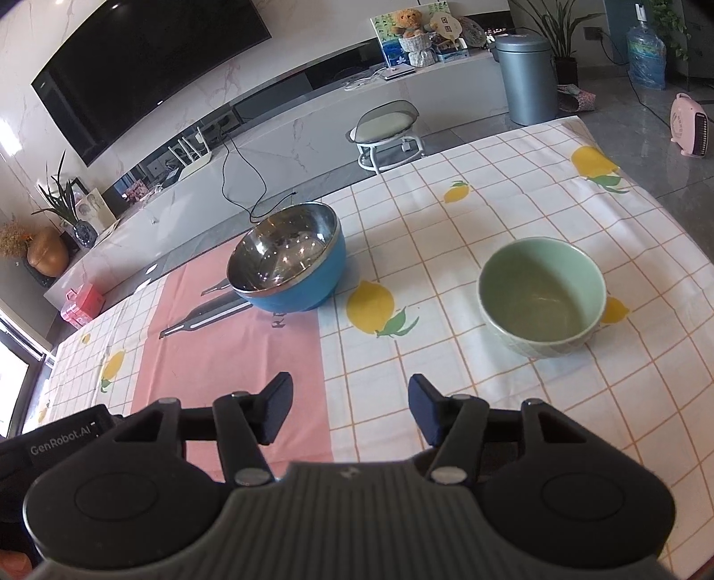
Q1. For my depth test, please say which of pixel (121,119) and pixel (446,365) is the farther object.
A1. Pixel (121,119).

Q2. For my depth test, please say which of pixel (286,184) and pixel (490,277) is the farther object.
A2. Pixel (286,184).

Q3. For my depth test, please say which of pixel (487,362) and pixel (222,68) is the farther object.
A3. Pixel (222,68).

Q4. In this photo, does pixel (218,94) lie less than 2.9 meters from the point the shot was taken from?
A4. Yes.

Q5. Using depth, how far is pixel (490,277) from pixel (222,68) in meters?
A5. 1.607 meters.

